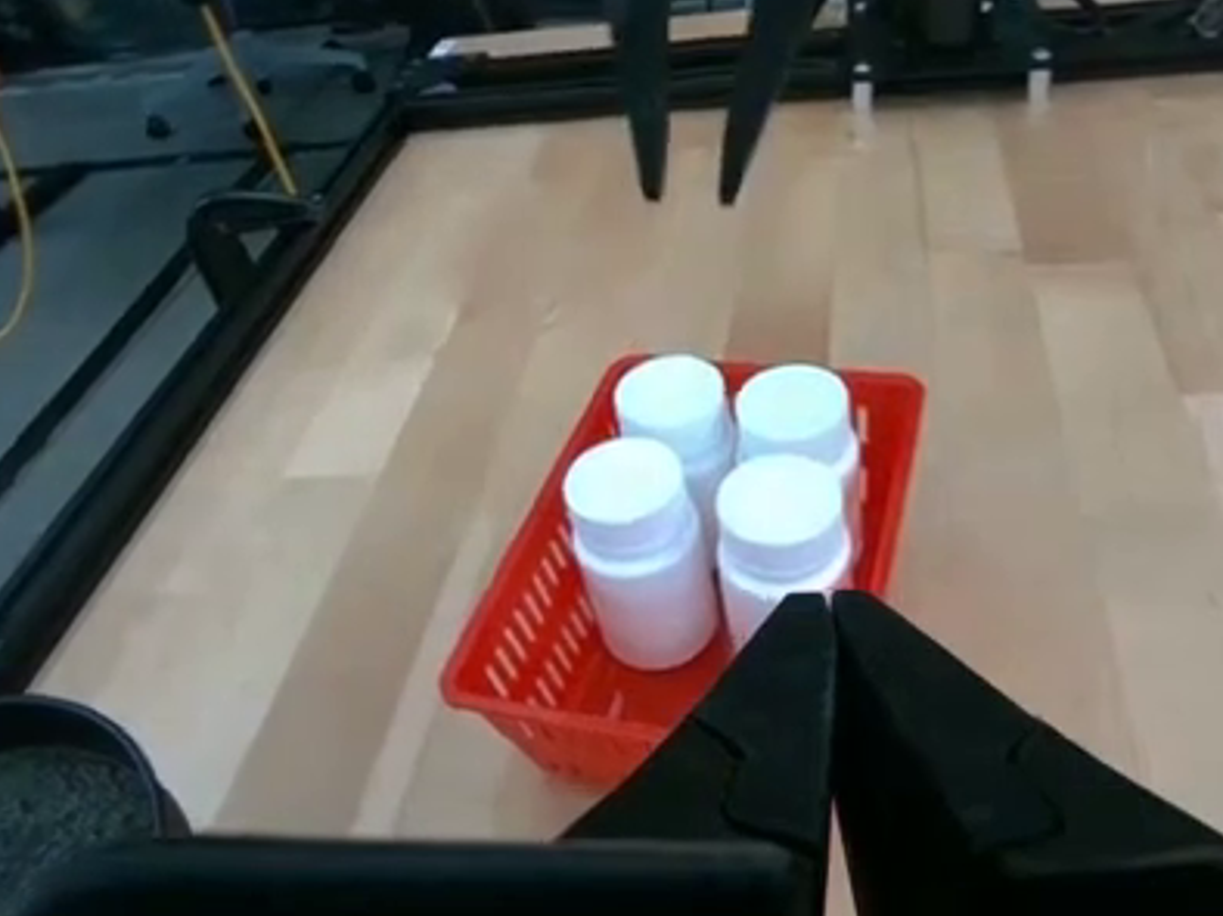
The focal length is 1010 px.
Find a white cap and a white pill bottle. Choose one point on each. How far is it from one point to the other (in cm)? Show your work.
White cap: at (777, 504), depth ≈ 29.0 cm
White pill bottle: at (634, 516), depth ≈ 29.5 cm
Difference in the image plane ≈ 4.2 cm
Depth difference = 29.5 - 29.0 = 0.5 cm
Distance = √(difference in the image plane² + depth difference²) = √(4.2² + 0.5²) = 4.2 cm
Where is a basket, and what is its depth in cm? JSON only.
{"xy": [585, 731], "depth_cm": 26.4}
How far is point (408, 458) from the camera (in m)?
0.44
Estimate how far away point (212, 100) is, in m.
3.13
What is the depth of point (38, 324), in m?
2.31
